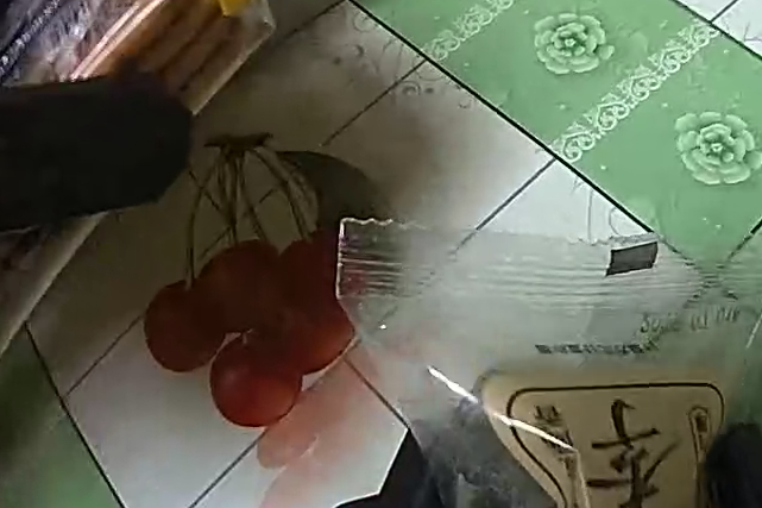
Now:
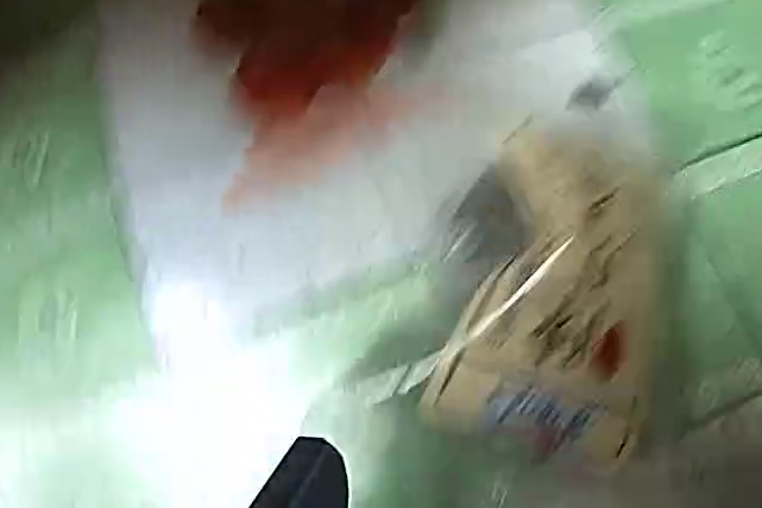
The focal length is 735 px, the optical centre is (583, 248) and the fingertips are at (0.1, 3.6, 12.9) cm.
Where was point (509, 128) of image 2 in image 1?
[519, 313]
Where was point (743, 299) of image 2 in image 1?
out of view
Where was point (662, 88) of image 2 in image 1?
[664, 192]
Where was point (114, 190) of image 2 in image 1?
out of view
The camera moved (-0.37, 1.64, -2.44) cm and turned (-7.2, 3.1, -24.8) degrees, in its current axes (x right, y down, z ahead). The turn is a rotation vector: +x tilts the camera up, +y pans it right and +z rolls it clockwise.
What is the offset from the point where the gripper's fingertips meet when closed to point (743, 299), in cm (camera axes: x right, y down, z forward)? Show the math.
Match in image 1: out of view, so can't triangulate
Depth: about 17.5 cm
Right of the camera = (x - centre x) * depth / focal length = (743 - 583) * 17.5 / 735 = 3.8 cm
Down from the camera = (y - centre y) * depth / focal length = (299 - 248) * 17.5 / 735 = 1.2 cm
Offset = (right, down, depth) - fingertips = (3.8, 1.2, 17.5) - (0.1, 3.6, 12.9) = (3.7, -2.4, 4.6) cm
Between the fingers? no
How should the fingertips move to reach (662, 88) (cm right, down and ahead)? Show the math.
Match in image 1: (664, 192)
Lens distortion: too large to triangulate
Depth: about 18.7 cm
Right of the camera = (x - centre x) * depth / focal length = (662 - 583) * 18.7 / 735 = 2.0 cm
Down from the camera = (y - centre y) * depth / focal length = (88 - 248) * 18.7 / 735 = -4.1 cm
Offset = (right, down, depth) - fingertips = (2.0, -4.1, 18.7) - (0.1, 3.6, 12.9) = (1.9, -7.7, 5.8) cm
Between the fingers? no
